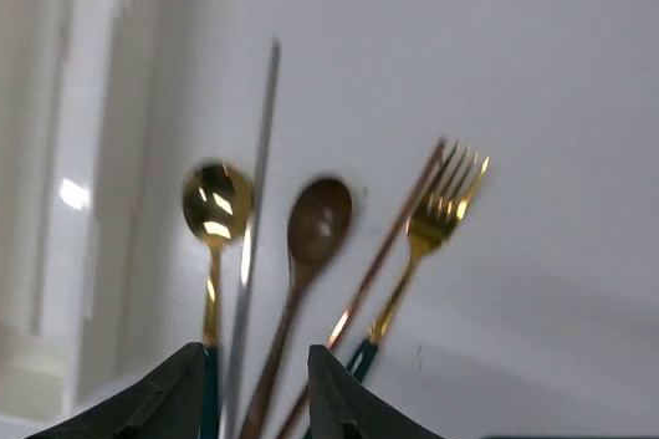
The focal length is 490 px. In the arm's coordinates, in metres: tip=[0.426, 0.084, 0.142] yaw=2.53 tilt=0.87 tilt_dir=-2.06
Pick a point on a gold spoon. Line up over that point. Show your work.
Gold spoon: at (215, 203)
Spot straight below the gripper: (297, 324)
Offset right in the image ≈ -0.043 m
Offset up in the image ≈ 0.067 m
Image right, in the arm's axes = (cos(yaw), sin(yaw)) = (cos(2.53), sin(2.53)) = (-0.819, 0.574)
Image up, in the arm's axes = (-sin(yaw), cos(yaw)) = (-0.574, -0.819)
Move = offset right · image right + offset up · image up = -0.043 · (-0.819, 0.574) + 0.067 · (-0.574, -0.819) = (-0.003, -0.080) m
Target = tip + move = (0.426, 0.084) + (-0.003, -0.080) = (0.423, 0.004) m
Length of the move = √((-0.003)² + (-0.080)²) = 0.080 m
Lined up already (within 0.02 m)? 0.080 ≥ 0.02, so no
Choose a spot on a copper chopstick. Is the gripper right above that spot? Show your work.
Copper chopstick: at (387, 246)
Spot straight below the gripper: (297, 324)
Offset right in the image ≈ 0.050 m
Offset up in the image ≈ 0.044 m
Image right, in the arm's axes = (cos(yaw), sin(yaw)) = (cos(2.53), sin(2.53)) = (-0.819, 0.574)
Image up, in the arm's axes = (-sin(yaw), cos(yaw)) = (-0.574, -0.819)
Move = offset right · image right + offset up · image up = 0.050 · (-0.819, 0.574) + 0.044 · (-0.574, -0.819) = (-0.066, -0.007) m
Target = tip + move = (0.426, 0.084) + (-0.066, -0.007) = (0.360, 0.077) m
Length of the move = √((-0.066)² + (-0.007)²) = 0.066 m
Lined up (within 0.02 m)? 0.066 ≥ 0.02, so no
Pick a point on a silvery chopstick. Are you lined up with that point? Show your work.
Silvery chopstick: at (260, 161)
Spot straight below the gripper: (297, 324)
Offset right in the image ≈ -0.021 m
Offset up in the image ≈ 0.093 m
Image right, in the arm's axes = (cos(yaw), sin(yaw)) = (cos(2.53), sin(2.53)) = (-0.819, 0.574)
Image up, in the arm's axes = (-sin(yaw), cos(yaw)) = (-0.574, -0.819)
Move = offset right · image right + offset up · image up = -0.021 · (-0.819, 0.574) + 0.093 · (-0.574, -0.819) = (-0.036, -0.088) m
Target = tip + move = (0.426, 0.084) + (-0.036, -0.088) = (0.390, -0.004) m
Length of the move = √((-0.036)² + (-0.088)²) = 0.095 m
Lined up (within 0.02 m)? 0.095 ≥ 0.02, so no
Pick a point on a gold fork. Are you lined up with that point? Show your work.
Gold fork: at (443, 203)
Spot straight below the gripper: (297, 324)
Offset right in the image ≈ 0.079 m
Offset up in the image ≈ 0.067 m
Image right, in the arm's axes = (cos(yaw), sin(yaw)) = (cos(2.53), sin(2.53)) = (-0.819, 0.574)
Image up, in the arm's axes = (-sin(yaw), cos(yaw)) = (-0.574, -0.819)
Move = offset right · image right + offset up · image up = 0.079 · (-0.819, 0.574) + 0.067 · (-0.574, -0.819) = (-0.103, -0.010) m
Target = tip + move = (0.426, 0.084) + (-0.103, -0.010) = (0.323, 0.074) m
Length of the move = √((-0.103)² + (-0.010)²) = 0.103 m
Lined up (within 0.02 m)? 0.103 ≥ 0.02, so no
